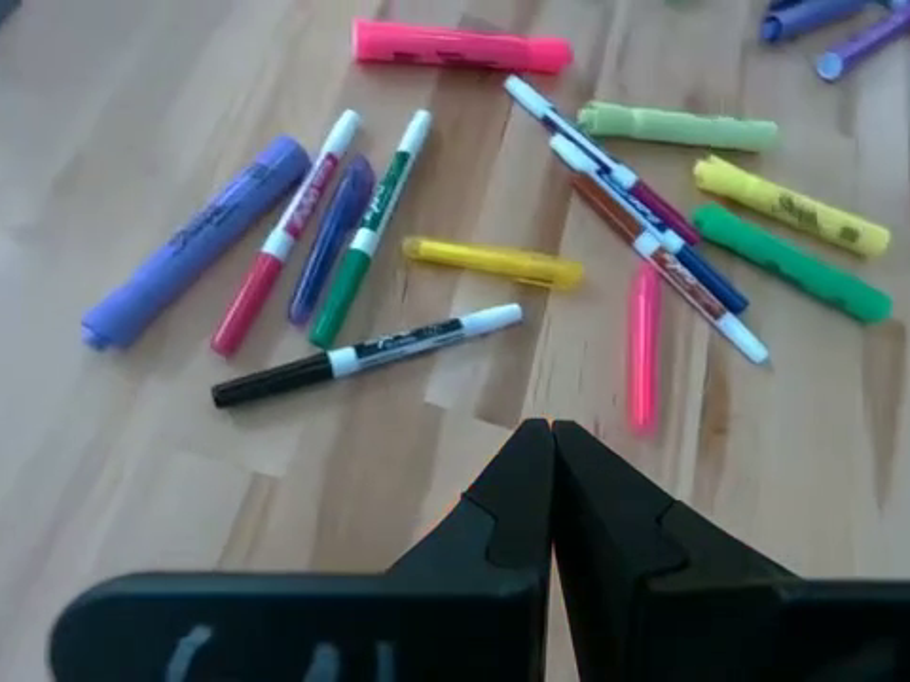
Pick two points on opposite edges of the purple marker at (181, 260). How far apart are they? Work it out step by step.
Physical span ≈ 12.1 cm
Endpoints: (90, 346), (303, 149)
Span in pixels = √((303 - 90)² + (346 - 149)²) = 290 px
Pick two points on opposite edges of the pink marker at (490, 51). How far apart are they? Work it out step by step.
Physical span ≈ 11.9 cm
Endpoints: (354, 39), (571, 59)
Span in pixels = √((571 - 354)² + (59 - 39)²) = 218 px
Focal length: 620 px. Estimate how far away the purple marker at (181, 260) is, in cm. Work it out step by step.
Distance = focal length · physical span / span in pixels = 620 · 12.1 / 290 = 25.9 cm
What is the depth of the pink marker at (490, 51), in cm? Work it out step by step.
Distance = focal length · physical span / span in pixels = 620 · 11.9 / 218 = 33.8 cm
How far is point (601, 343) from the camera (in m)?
0.302
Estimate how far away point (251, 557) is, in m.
0.232
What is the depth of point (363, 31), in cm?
31.2
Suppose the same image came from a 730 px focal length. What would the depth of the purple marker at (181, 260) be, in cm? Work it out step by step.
Distance = focal length · physical span / span in pixels = 730 · 12.1 / 290 = 30.5 cm
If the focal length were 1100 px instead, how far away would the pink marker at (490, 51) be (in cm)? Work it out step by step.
Distance = focal length · physical span / span in pixels = 1100 · 11.9 / 218 = 60.0 cm
